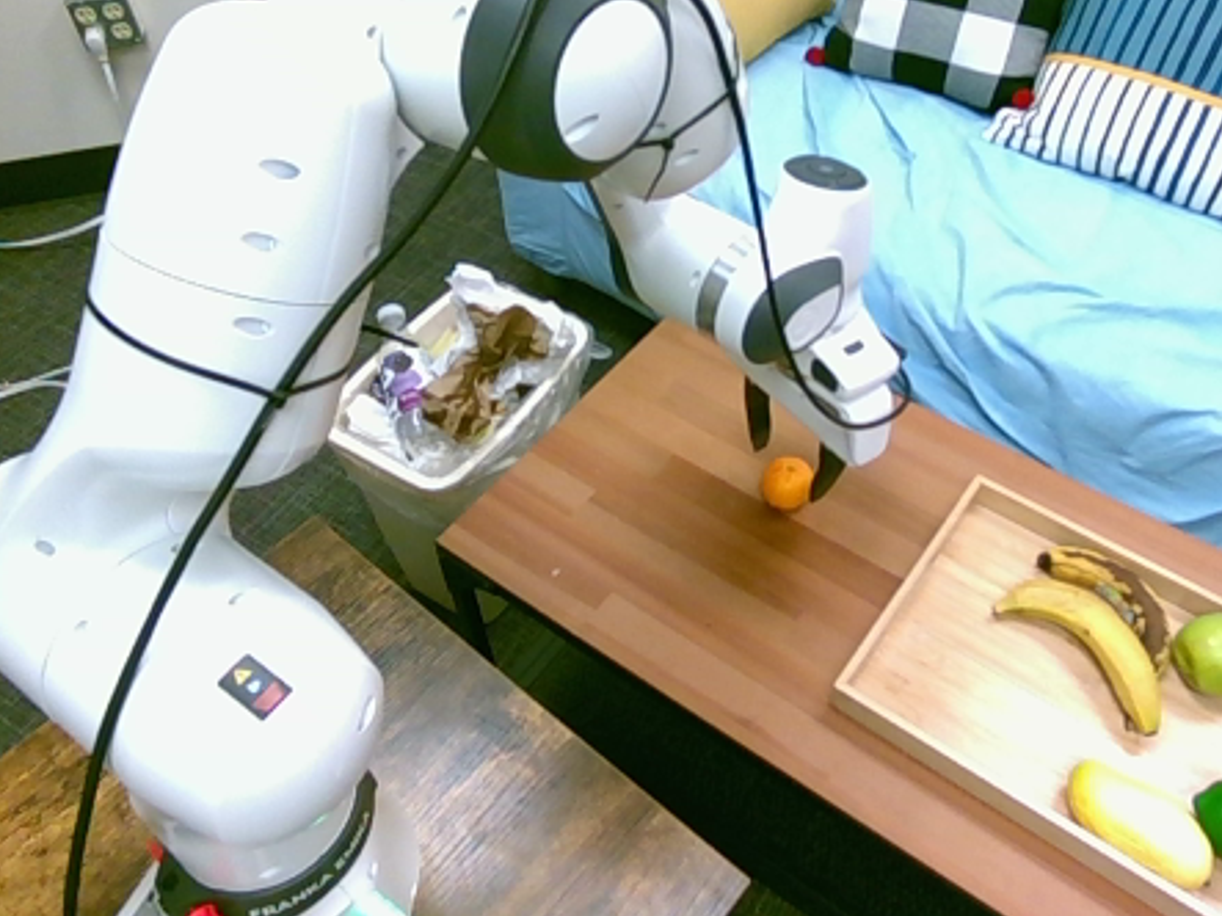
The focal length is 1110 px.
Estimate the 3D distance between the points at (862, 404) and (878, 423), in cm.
3.0
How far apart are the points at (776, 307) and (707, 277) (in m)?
0.062
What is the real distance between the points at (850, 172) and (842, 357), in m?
0.157
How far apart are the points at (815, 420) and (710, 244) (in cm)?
22.9
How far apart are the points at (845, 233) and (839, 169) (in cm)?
5.5
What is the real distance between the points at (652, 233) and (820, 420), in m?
0.261
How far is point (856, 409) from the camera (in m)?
0.948
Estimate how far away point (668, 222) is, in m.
0.870
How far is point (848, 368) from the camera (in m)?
0.939
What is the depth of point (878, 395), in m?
0.960
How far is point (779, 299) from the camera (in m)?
0.831
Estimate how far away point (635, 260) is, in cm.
87.4
